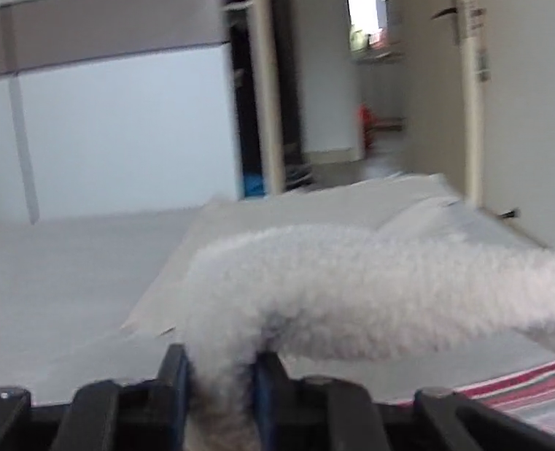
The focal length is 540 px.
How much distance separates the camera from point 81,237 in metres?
1.178

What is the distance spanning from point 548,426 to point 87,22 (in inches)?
76.50

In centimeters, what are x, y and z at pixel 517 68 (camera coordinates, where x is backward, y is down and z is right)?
(-164.9, -52.1, 81.9)

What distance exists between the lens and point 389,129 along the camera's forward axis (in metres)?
4.236

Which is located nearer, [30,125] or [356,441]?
[356,441]

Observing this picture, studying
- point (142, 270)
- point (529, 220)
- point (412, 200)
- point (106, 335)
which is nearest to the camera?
point (106, 335)

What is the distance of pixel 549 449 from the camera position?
0.227 ft

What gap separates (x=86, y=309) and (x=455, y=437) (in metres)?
0.815

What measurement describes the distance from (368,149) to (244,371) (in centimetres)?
387.2

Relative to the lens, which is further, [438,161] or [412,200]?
[438,161]

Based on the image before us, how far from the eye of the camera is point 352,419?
0.083 meters

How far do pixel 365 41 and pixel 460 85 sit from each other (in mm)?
2182

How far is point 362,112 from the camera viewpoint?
3.826 meters

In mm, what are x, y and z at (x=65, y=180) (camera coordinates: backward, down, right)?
(-2004, -179, -828)

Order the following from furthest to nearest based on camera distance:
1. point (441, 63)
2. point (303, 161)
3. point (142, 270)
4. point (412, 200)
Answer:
point (303, 161) → point (441, 63) → point (412, 200) → point (142, 270)

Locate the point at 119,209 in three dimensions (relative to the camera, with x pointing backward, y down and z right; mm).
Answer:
(-2050, -62, -615)

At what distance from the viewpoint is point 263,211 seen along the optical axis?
1.246 meters

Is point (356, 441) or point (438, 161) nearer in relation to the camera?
point (356, 441)

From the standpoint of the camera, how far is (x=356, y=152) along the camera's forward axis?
12.179 ft

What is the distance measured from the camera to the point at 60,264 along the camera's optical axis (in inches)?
40.15

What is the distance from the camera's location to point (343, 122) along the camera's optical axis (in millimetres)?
3707

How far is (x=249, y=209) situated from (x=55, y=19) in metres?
1.212

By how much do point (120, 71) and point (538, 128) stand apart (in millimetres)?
1489
